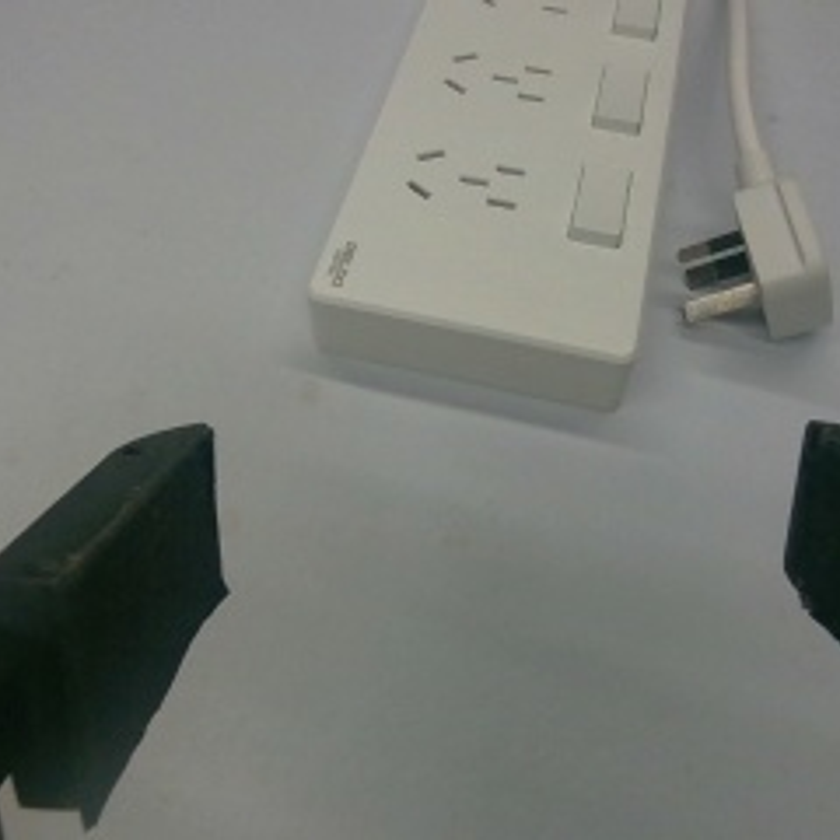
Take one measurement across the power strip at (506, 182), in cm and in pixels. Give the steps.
True size ≈ 8.4 cm
Edge pixels: (360, 159), (657, 207)
Size in pixels = sqrt((657 - 360)^2 + (207 - 159)^2) = 301 px
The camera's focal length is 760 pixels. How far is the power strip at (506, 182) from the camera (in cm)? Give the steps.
Depth = focal length * true size / size in pixels = 760 * 8.4 / 301 = 21.2 cm
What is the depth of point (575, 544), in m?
0.189
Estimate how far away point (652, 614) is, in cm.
18.1
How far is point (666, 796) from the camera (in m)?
0.162
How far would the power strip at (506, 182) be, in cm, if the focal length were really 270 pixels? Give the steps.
Depth = focal length * true size / size in pixels = 270 * 8.4 / 301 = 7.5 cm
